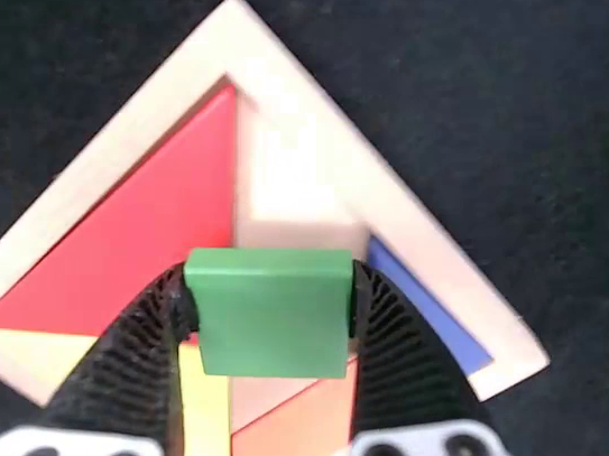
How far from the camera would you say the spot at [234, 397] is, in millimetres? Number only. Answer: 163
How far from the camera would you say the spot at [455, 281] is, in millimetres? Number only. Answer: 136
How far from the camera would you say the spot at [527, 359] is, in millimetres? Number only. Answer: 148
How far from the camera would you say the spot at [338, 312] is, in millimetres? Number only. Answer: 124
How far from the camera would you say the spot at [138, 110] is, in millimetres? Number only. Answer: 115
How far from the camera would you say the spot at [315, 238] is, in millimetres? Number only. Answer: 134
